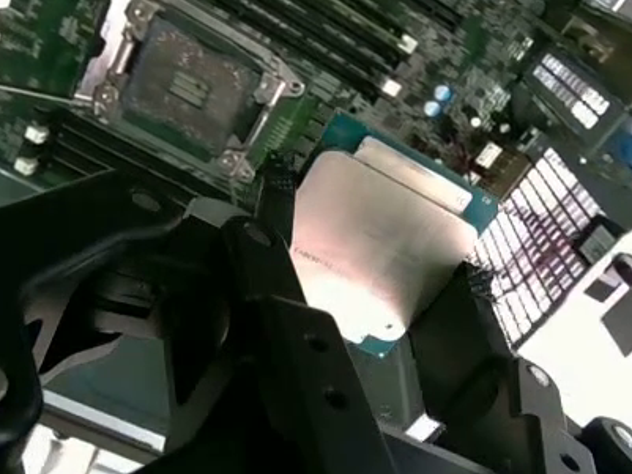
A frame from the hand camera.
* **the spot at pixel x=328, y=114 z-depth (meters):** 0.335
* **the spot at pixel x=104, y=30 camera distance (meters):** 0.307
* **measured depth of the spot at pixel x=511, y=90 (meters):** 0.330
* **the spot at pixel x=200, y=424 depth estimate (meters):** 0.086
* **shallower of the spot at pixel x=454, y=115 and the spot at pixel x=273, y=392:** spot at pixel x=273, y=392
